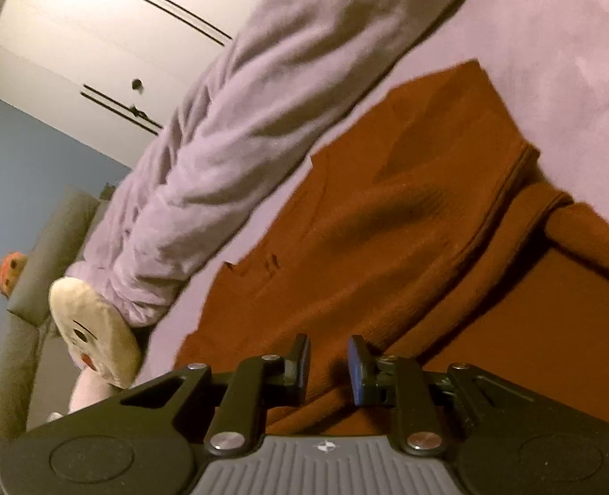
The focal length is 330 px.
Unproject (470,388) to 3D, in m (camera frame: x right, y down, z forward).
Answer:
(0.041, 0.035, 0.070)

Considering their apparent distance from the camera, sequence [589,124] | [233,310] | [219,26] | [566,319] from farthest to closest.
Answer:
1. [219,26]
2. [233,310]
3. [589,124]
4. [566,319]

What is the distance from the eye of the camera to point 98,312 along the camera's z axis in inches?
22.36

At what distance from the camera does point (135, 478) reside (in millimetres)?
40

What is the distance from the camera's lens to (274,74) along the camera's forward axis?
36.0cm

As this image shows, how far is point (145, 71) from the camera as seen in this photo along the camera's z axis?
179.6 cm

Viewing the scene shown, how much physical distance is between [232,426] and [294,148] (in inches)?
13.86

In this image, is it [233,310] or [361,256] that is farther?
[233,310]

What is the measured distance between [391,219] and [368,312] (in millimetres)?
58

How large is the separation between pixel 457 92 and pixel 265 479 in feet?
0.78

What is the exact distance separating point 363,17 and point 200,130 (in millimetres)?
287

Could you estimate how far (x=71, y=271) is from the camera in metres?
0.79

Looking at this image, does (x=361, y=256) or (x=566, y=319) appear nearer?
(x=566, y=319)

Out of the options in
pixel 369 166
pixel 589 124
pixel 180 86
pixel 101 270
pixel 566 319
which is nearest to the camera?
pixel 566 319

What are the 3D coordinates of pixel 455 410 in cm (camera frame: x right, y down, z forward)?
(3.7, 4.0, 6.8)

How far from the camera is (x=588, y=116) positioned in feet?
0.41

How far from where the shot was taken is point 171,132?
0.58 meters

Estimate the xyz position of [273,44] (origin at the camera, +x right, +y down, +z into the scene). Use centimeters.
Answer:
(-4.2, -25.2, 35.9)

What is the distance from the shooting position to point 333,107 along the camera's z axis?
13.59 inches

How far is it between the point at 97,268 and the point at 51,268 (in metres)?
0.92

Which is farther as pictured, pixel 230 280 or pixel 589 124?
pixel 230 280

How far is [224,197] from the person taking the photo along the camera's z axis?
434mm
